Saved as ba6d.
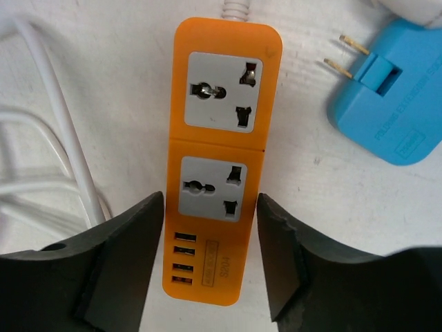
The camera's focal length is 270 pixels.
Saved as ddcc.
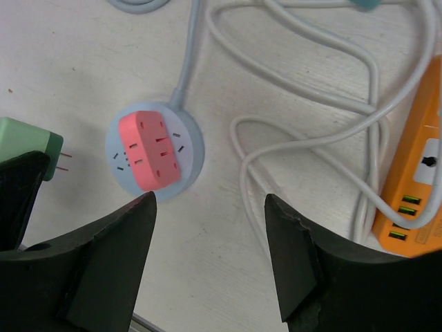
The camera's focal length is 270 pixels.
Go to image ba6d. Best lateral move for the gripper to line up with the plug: right.
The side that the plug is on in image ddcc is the left.
